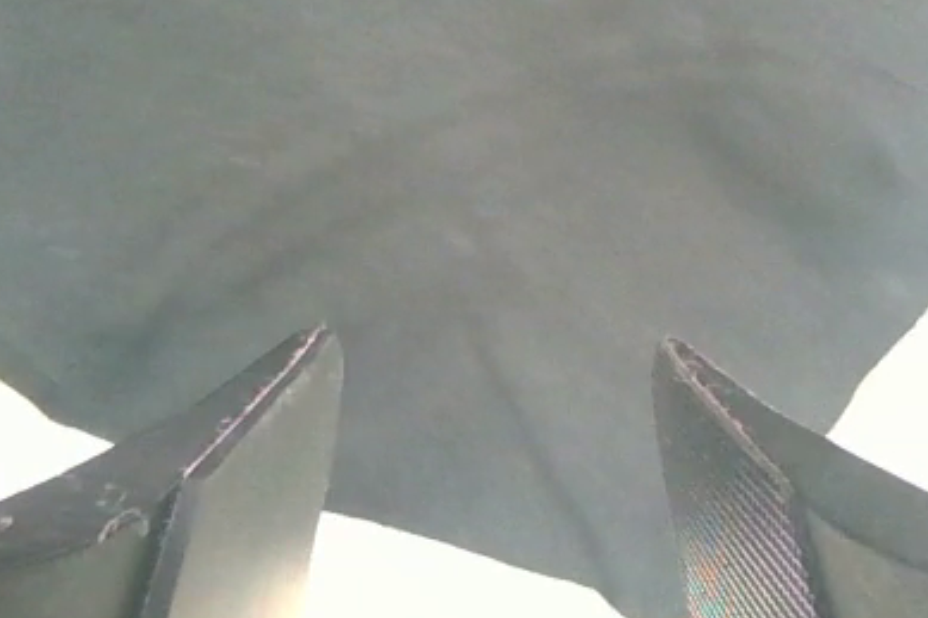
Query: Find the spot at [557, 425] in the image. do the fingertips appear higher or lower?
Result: The fingertips are higher in the image.
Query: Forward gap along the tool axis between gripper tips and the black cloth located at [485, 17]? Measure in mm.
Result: The black cloth located at [485, 17] is 88 mm ahead.
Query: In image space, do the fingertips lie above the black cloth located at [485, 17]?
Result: No.
